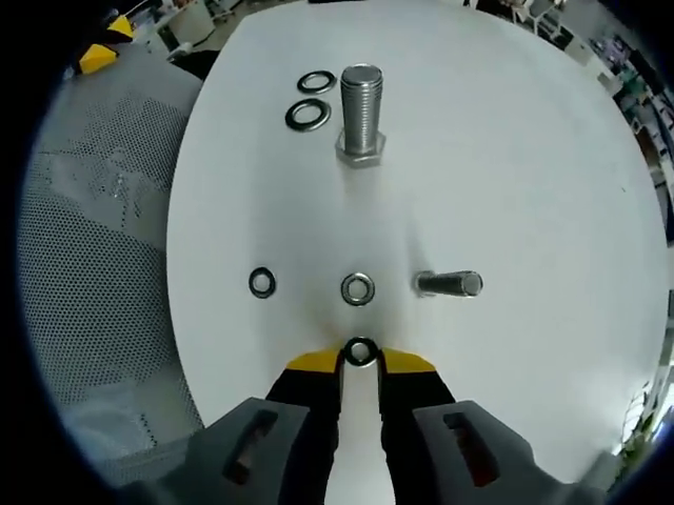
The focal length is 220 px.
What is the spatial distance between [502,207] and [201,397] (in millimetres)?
276

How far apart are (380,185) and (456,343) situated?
4.45 inches

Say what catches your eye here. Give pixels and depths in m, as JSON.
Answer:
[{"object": "thick threaded stud", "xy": [361, 112], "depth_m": 0.094}, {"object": "small dark washer", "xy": [361, 349], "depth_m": 0.124}, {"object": "white table", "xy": [506, 158], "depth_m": 0.140}, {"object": "thin threaded stud", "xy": [450, 283], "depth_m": 0.080}]

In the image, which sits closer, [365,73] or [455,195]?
[365,73]

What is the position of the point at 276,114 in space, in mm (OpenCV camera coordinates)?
(-62, -115, 151)

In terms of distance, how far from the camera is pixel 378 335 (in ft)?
0.412

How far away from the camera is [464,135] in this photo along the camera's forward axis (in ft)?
0.470

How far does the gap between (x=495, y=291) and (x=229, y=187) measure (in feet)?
0.664

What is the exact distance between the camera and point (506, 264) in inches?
5.06

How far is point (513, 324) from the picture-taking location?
122 millimetres

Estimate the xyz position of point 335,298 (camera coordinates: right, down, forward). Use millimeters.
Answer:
(-10, 27, 129)

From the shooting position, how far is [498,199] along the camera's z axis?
0.135 metres

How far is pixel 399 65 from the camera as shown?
0.157 meters

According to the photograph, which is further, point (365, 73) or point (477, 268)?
point (477, 268)

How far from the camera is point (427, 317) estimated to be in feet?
0.413

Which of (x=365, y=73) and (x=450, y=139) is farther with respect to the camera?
(x=450, y=139)

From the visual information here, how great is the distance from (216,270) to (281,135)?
111mm

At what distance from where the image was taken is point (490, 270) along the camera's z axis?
0.128 meters
